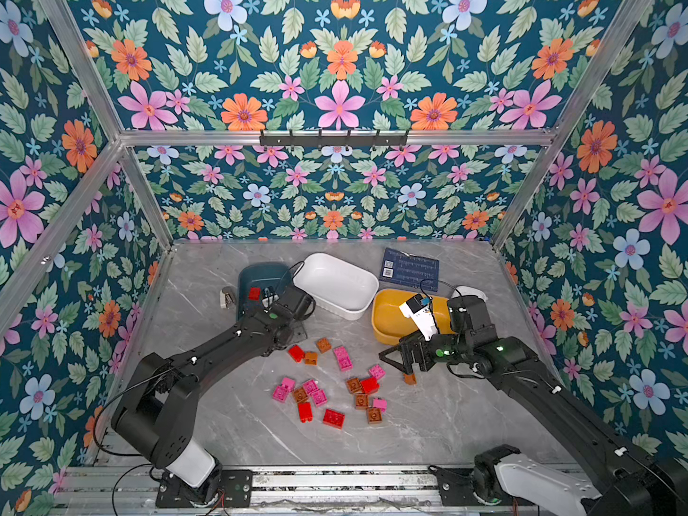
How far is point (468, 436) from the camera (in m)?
0.821
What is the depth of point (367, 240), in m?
1.254
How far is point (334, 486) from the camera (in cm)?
76.5
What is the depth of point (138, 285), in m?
1.088
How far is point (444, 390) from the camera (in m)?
0.895
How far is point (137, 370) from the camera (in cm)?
46.3
